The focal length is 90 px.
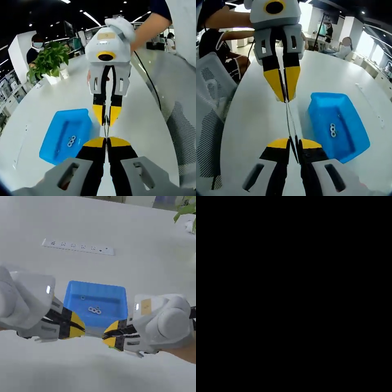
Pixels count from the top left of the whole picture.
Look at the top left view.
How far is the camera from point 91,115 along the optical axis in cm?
28.7

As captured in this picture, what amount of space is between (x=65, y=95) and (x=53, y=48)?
39.4 cm

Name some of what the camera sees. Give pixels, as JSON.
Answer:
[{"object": "tweezers", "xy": [105, 129]}]

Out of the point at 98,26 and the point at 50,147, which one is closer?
the point at 50,147

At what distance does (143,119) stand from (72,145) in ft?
0.709

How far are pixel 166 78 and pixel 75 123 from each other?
365 millimetres

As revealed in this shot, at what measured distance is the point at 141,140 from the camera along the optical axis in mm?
172

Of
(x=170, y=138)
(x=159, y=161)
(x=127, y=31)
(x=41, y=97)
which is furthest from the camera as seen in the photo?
(x=41, y=97)

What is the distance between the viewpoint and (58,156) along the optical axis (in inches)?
7.47

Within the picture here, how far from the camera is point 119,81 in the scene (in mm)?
156

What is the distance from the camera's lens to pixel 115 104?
0.524 ft

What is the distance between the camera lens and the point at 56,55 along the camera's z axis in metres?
0.503

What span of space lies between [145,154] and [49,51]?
0.757m

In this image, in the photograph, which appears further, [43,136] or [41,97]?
[41,97]

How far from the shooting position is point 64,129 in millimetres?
263

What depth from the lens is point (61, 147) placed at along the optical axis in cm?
21.0

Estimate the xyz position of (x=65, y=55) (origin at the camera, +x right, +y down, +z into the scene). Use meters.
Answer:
(-0.247, -0.307, 0.548)

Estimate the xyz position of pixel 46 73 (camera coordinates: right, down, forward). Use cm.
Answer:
(-36.2, -16.8, 50.0)
